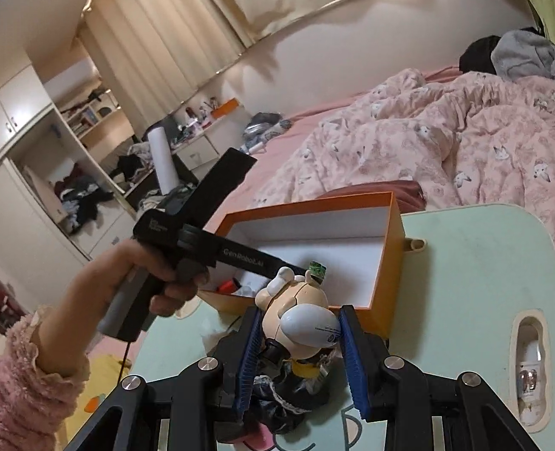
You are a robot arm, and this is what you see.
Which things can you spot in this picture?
I can spot a black hand-held device, a hand, an open box with a brown rim, a pale green tabletop, a floral blanket, black gripper jaws and some shelves with clothes.

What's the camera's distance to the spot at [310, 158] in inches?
approximately 37.0 in

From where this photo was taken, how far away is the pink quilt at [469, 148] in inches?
approximately 21.5 in

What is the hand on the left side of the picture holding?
It is holding a black hand-held device with a pistol-like grip and pale lettering on its side.

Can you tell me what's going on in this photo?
In a tilted view of a lived-in bedroom, black gripper jaws hold a small tan and white object near an open box while someone's hand holds a black device beside it.

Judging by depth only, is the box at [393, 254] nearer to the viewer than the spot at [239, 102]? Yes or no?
yes

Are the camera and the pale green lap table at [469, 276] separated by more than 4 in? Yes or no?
yes

